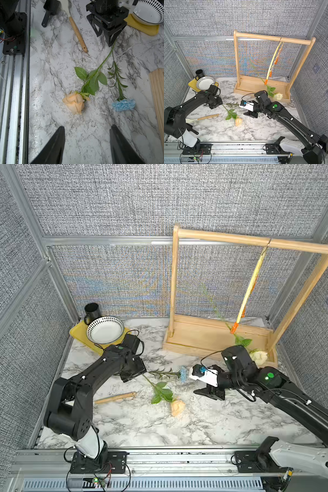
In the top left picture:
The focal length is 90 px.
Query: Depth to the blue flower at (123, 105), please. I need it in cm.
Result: Approximately 27.7 cm.
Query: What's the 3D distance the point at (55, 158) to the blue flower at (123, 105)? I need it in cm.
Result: I get 24.9 cm.
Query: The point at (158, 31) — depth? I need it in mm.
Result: 462 mm.
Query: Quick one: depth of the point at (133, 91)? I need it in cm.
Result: I'd say 34.6 cm.
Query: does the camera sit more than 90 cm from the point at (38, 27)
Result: nope
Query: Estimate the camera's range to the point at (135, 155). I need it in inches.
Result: It's 2.3 in away.
